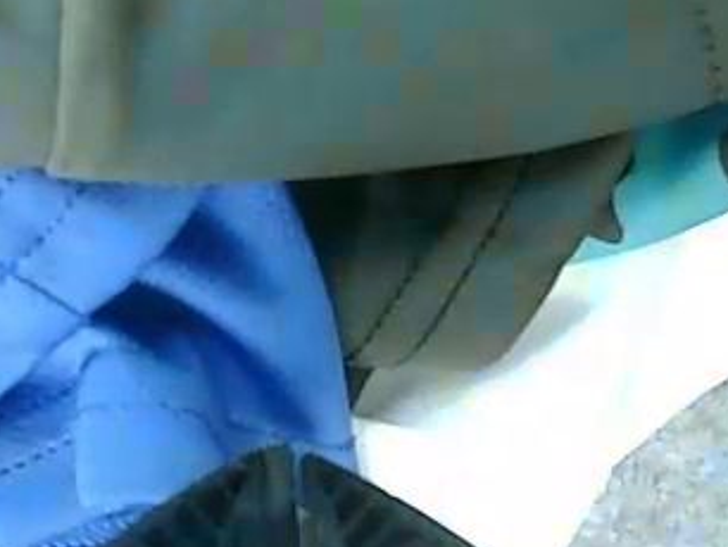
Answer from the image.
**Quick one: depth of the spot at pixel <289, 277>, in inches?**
5.5 in

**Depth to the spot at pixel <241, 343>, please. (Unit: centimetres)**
13.7 cm

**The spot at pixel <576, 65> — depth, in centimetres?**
13.7 cm

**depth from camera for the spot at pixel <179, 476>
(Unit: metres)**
0.121 m

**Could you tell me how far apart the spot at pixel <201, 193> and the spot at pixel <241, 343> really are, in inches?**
0.8 in

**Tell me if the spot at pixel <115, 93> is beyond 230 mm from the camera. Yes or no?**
no

